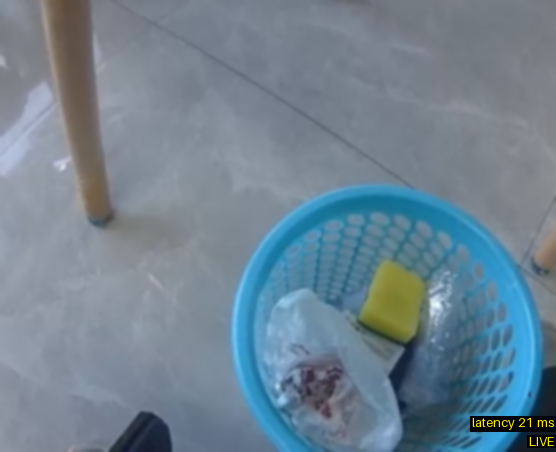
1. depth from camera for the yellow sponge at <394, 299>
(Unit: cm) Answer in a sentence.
The z-distance from the camera to the yellow sponge at <394, 299> is 48.3cm.
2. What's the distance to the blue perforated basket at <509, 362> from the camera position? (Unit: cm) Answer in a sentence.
The camera is separated from the blue perforated basket at <509, 362> by 40.9cm.
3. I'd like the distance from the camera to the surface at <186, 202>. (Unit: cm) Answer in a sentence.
The z-distance from the camera to the surface at <186, 202> is 71.2cm.
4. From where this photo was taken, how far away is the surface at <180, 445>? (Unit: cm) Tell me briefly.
From the lens, the surface at <180, 445> is about 56.5cm away.
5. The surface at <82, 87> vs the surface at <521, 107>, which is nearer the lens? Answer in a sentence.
Of the surface at <521, 107> and the surface at <82, 87>, the one nearer the lens is the surface at <82, 87>.
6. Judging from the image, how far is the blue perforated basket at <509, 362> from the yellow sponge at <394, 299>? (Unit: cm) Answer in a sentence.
The segment joining the blue perforated basket at <509, 362> and the yellow sponge at <394, 299> has a length of 13.2cm.
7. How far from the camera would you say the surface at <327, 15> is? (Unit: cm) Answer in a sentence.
From the viewpoint of this photo, the surface at <327, 15> is 90.7cm away.
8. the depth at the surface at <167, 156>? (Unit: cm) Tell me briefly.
The surface at <167, 156> sits 74.6cm from the camera.
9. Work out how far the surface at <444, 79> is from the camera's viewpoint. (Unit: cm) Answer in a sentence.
The z-distance from the camera to the surface at <444, 79> is 85.2cm.
